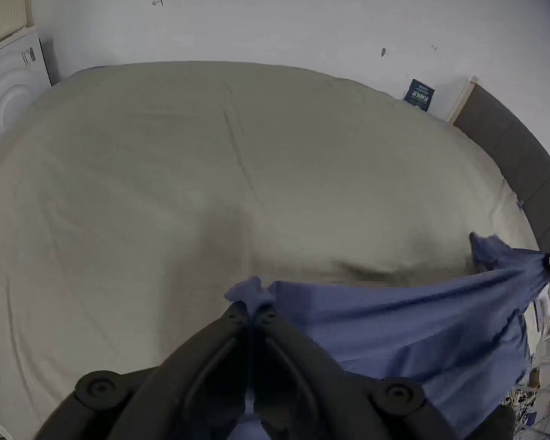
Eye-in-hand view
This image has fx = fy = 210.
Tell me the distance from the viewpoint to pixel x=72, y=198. It's 21.1 centimeters away.
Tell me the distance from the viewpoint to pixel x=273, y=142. It's 35.3 centimeters away.
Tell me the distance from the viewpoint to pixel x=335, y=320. It's 16.6 centimeters away.
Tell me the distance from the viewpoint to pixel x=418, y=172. It's 40.9 centimeters away.
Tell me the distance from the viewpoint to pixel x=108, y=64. It's 60.9 centimeters away.
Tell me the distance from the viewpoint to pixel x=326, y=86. It's 63.9 centimeters away.
